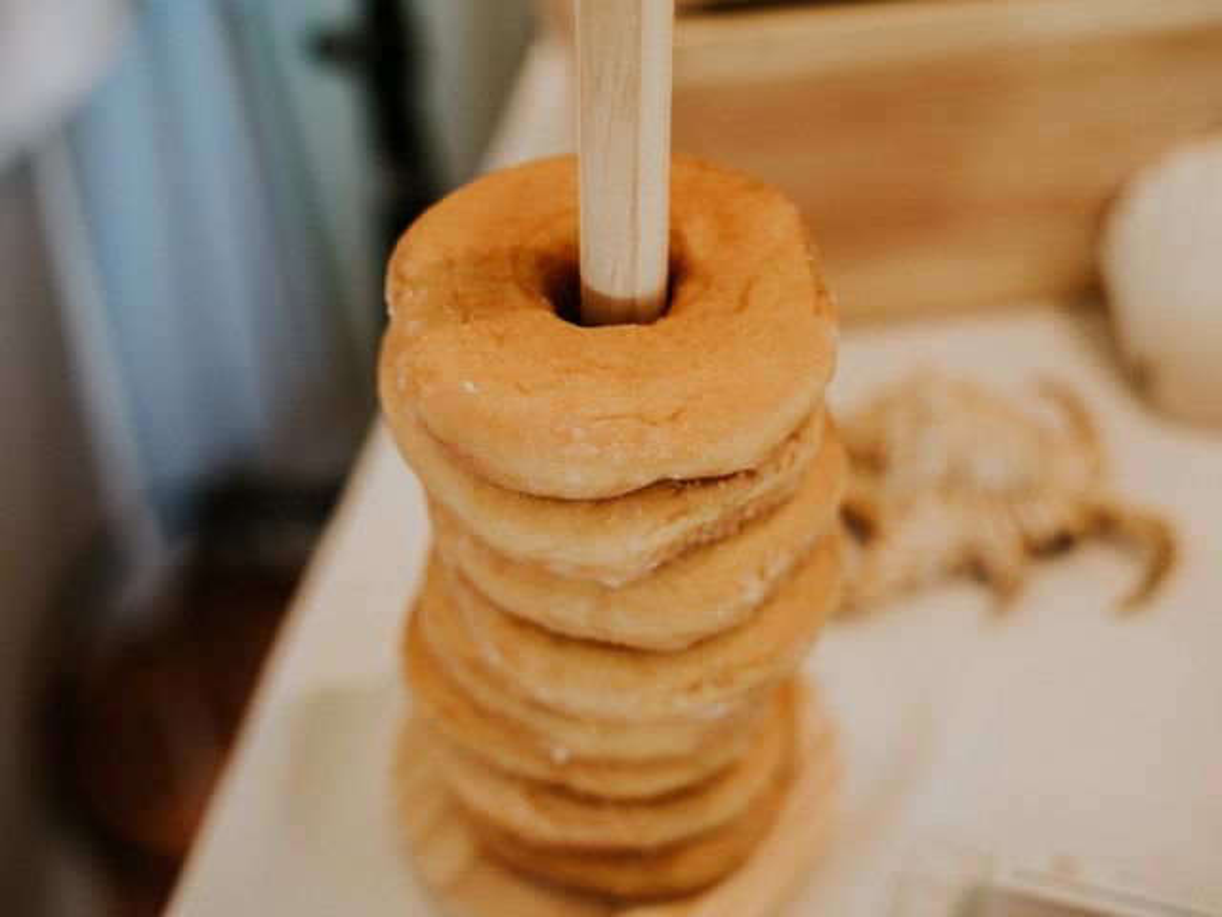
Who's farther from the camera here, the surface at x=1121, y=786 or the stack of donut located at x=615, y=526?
The surface at x=1121, y=786 is farther.
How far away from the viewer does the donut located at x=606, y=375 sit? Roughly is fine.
I'd estimate 35cm.
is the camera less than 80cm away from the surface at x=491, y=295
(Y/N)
Y.
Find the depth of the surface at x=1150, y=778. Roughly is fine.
The depth is 46cm.
